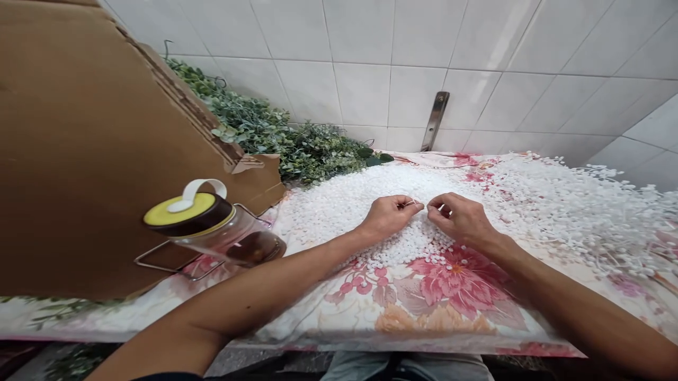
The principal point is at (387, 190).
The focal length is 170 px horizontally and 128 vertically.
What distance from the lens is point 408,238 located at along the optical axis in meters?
0.332

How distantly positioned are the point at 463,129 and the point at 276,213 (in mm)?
651

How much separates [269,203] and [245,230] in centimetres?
17.9

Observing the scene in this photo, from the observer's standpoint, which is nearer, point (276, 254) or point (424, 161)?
point (276, 254)

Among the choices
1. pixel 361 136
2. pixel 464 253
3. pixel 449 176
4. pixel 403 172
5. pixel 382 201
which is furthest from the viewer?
pixel 361 136

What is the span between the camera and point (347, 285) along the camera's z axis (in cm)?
27.3

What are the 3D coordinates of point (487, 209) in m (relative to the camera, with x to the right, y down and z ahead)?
(0.247, 0.061, 0.423)

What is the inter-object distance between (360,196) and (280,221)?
0.186 metres

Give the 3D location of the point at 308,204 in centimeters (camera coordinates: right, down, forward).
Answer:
(-18.3, 4.2, 39.3)

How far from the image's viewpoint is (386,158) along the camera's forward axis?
1.702 ft

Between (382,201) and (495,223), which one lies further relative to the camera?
(495,223)

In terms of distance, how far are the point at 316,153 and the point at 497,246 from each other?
52.0 centimetres

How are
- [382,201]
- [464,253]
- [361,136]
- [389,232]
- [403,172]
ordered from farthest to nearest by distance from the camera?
1. [361,136]
2. [403,172]
3. [464,253]
4. [382,201]
5. [389,232]

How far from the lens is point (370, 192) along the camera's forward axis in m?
0.408

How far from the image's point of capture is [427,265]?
30.4cm

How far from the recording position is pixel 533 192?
0.394 m

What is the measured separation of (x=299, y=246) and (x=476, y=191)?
456 millimetres

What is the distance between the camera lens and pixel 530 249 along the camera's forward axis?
0.345 m

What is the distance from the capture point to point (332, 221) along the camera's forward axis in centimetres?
36.2

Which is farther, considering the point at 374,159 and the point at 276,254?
the point at 374,159

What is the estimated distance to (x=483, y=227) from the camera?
0.863 ft

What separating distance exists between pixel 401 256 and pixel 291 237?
0.223 meters

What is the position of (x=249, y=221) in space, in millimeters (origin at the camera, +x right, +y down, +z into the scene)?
(-192, 58, 238)
